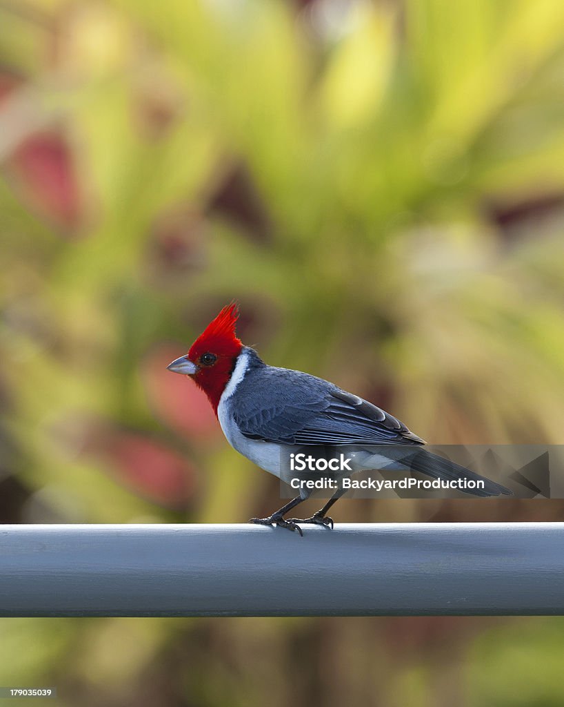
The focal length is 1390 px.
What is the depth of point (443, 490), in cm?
58.7
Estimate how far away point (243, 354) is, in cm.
70.7
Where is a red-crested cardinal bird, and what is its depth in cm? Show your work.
Location: (297, 416)
Opposite edges: (176, 360), (509, 493)
Size in the image = √((509 − 176)² + (493 − 360)²) = 359 px
Physical size ≈ 17.5 cm
Distance from the camera = focal length × physical size ÷ size in the image = 1390 × 17.5 ÷ 359 = 67.8 cm
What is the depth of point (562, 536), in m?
0.59
